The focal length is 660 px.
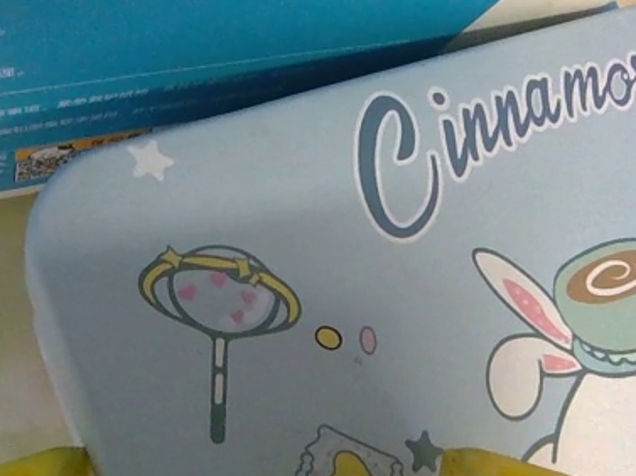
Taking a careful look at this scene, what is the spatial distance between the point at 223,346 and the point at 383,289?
0.026m

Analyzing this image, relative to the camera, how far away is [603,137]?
12.6 cm

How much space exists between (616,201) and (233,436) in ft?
0.266

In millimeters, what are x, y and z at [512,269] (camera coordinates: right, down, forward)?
(31, 5, 110)

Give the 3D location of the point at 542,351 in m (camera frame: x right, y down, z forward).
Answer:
(0.035, 0.018, 0.108)

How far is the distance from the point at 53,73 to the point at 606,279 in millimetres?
96

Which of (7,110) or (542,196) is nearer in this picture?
(7,110)

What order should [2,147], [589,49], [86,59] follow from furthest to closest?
[589,49]
[2,147]
[86,59]

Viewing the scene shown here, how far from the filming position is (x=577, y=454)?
10.6 centimetres

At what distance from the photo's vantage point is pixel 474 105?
0.377ft

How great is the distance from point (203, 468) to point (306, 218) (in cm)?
3.7

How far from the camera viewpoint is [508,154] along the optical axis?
0.379ft

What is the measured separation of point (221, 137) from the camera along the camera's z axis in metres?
0.094

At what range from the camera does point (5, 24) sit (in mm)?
74

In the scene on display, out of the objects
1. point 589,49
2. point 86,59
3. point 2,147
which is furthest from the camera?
point 589,49

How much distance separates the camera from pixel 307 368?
91 mm

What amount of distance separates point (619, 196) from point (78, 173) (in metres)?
0.094

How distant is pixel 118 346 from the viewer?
8.3cm

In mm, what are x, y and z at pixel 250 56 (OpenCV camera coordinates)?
(-11, -29, 107)

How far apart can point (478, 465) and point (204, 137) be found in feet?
0.186

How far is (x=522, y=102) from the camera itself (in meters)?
0.120

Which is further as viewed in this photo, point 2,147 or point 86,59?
point 2,147
